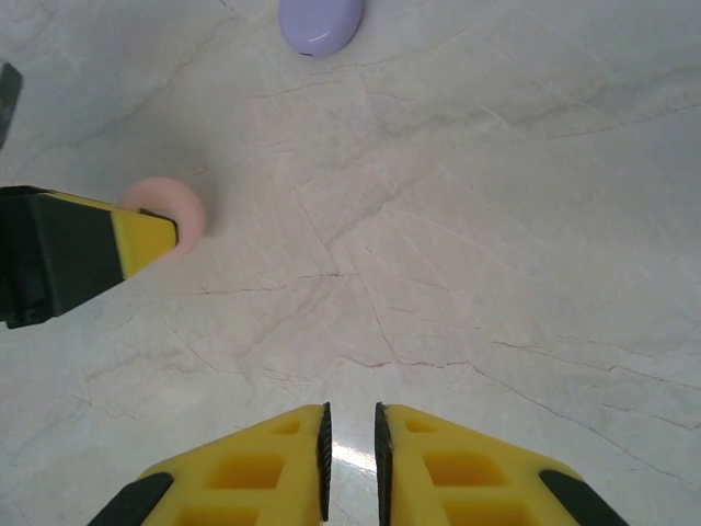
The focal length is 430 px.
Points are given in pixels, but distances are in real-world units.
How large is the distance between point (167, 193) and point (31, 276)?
8.1 centimetres

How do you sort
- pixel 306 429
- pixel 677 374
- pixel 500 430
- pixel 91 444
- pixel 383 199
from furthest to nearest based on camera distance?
pixel 91 444 > pixel 383 199 > pixel 500 430 > pixel 677 374 > pixel 306 429

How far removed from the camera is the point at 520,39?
0.662 feet

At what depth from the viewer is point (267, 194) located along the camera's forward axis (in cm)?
26.3

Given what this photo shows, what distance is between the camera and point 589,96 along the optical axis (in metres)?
0.189

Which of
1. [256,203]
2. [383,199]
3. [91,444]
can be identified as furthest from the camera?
[91,444]

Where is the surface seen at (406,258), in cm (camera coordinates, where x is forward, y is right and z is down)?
(22.3, 3.2, -0.3)

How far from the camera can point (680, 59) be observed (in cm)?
17.5

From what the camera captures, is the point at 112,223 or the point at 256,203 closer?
the point at 112,223

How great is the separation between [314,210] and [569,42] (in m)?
0.148

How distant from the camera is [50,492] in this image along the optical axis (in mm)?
348

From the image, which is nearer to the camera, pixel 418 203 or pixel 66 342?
pixel 418 203

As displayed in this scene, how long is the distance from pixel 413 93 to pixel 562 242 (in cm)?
10.6

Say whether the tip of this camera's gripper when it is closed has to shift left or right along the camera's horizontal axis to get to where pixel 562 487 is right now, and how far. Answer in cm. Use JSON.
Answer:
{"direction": "right", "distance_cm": 2.8}

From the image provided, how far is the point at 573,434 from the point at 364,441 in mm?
102

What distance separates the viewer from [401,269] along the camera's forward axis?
0.224 meters

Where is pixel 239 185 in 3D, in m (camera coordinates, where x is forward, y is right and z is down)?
(0.273, -0.067, -0.050)

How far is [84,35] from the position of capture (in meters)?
0.349

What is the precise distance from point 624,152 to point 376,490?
0.660 feet

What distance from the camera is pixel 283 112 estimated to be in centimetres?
26.0

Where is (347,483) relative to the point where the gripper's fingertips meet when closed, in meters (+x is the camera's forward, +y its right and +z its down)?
(0.141, 0.000, 0.085)

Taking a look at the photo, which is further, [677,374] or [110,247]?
[110,247]

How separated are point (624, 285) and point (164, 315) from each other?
272mm

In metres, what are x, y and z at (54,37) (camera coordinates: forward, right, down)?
(0.367, -0.250, -0.195)

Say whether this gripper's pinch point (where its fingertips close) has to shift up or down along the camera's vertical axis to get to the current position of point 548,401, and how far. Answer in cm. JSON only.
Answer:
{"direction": "down", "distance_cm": 2.7}

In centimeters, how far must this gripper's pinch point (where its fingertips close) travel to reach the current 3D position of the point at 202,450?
3.5

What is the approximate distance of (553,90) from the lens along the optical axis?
7.68 inches
